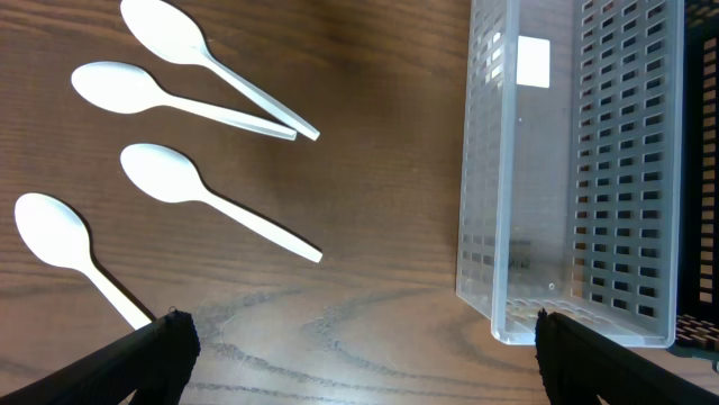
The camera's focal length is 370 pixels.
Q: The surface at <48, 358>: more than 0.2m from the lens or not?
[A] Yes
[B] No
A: A
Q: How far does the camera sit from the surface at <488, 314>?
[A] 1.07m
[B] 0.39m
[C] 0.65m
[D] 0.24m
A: D
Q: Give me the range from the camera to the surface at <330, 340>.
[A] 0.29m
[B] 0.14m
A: A
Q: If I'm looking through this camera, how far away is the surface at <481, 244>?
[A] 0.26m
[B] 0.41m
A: A
